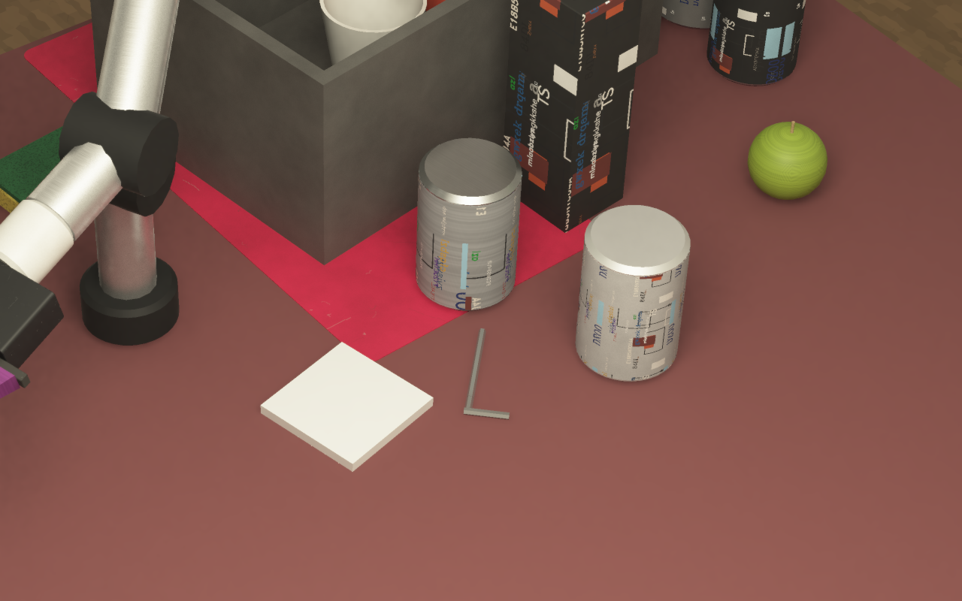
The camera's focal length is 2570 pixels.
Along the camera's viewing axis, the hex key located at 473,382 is 6.0 feet out.
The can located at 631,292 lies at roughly 5.8 feet from the camera.
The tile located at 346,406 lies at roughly 5.9 feet from the camera.
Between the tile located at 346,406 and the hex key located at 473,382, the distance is 0.3 feet.
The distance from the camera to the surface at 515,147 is 6.4 feet.
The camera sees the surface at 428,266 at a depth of 6.1 feet.
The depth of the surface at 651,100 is 6.8 feet.
